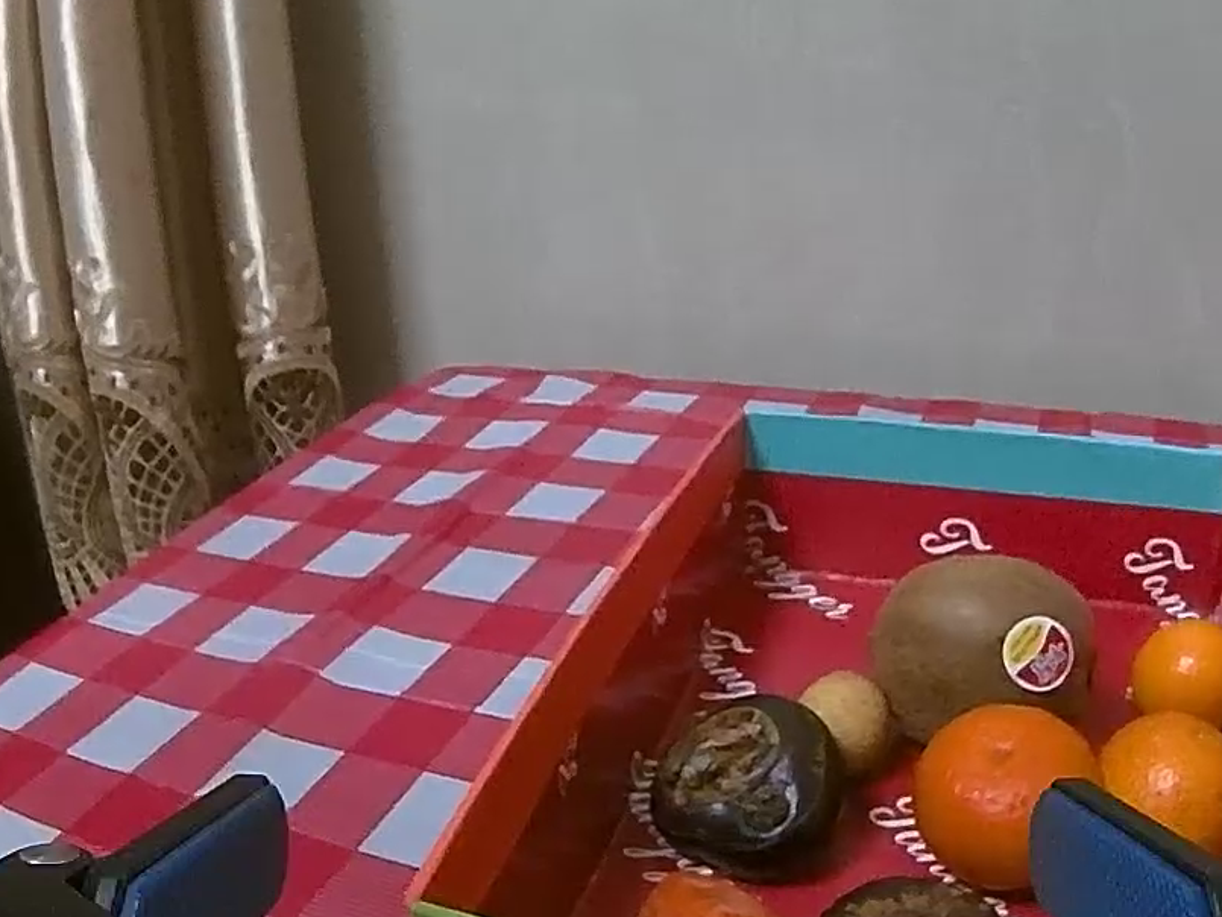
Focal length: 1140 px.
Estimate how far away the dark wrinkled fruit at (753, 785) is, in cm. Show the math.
Physical size ≈ 4.1 cm
Opposite edges: (670, 751), (835, 819)
Size in pixels = √((835 - 670)² + (819 - 751)²) = 178 px
Distance = focal length · physical size / size in pixels = 1140 · 4.1 / 178 = 26.3 cm
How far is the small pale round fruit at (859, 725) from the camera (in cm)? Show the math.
Physical size ≈ 2.6 cm
Opposite edges: (826, 675), (884, 762)
Size in pixels = √((884 - 826)² + (762 - 675)²) = 105 px
Distance = focal length · physical size / size in pixels = 1140 · 2.6 / 105 = 28.2 cm
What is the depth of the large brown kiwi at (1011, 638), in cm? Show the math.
Physical size ≈ 5.7 cm
Opposite edges: (870, 657), (1093, 628)
Size in pixels = √((1093 - 870)² + (657 - 628)²) = 225 px
Distance = focal length · physical size / size in pixels = 1140 · 5.7 / 225 = 28.9 cm
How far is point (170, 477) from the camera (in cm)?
61.3
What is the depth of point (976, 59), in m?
0.526
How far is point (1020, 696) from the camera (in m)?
0.264
